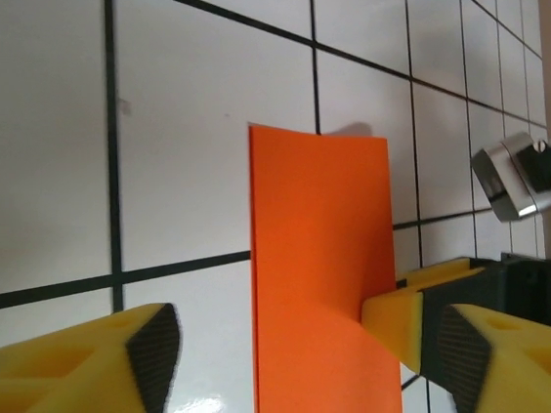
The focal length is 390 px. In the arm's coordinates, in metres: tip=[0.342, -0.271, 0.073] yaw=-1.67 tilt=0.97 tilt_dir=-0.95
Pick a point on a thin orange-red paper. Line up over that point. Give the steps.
Thin orange-red paper: pixel (321, 229)
Going straight down, the gripper lands at: (176, 291)
Offset right in the picture: about 0.074 m
Offset up in the picture: about 0.021 m
Picture right, in the arm's axes = (cos(yaw), sin(yaw)) = (cos(-1.67), sin(-1.67)) = (-0.099, -0.995)
Picture up, in the arm's axes = (-sin(yaw), cos(yaw)) = (0.995, -0.099)
Move = offset right * picture right + offset up * picture up = 0.074 * (-0.099, -0.995) + 0.021 * (0.995, -0.099) = (0.014, -0.076) m
Goal = tip + move = (0.342, -0.271) + (0.014, -0.076) = (0.356, -0.347) m
Distance to move = sqrt(0.014^2 + (-0.076)^2) = 0.077 m
Lined up already (within 0.02 m)? 0.077 >= 0.02, so no
